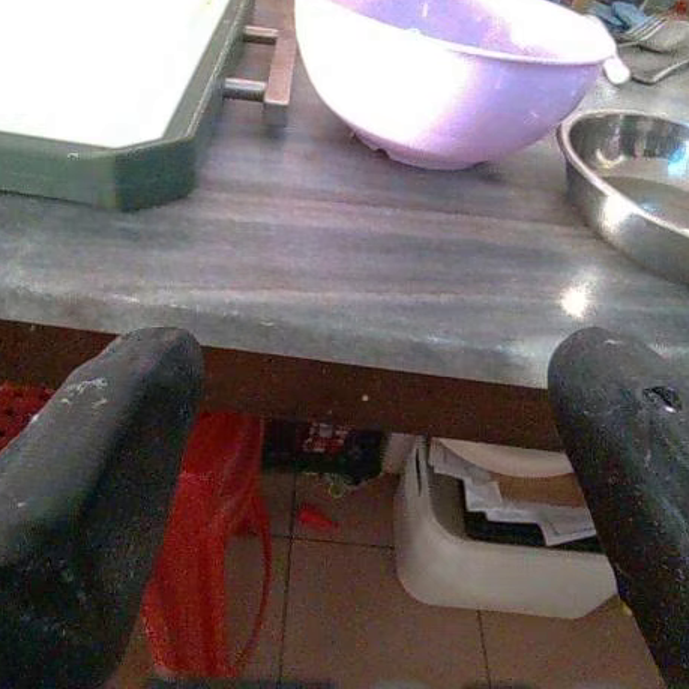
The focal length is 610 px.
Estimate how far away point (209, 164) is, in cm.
24.8
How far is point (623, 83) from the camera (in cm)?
45.1
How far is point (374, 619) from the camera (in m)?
0.837
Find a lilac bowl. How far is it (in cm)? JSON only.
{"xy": [449, 69], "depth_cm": 21.7}
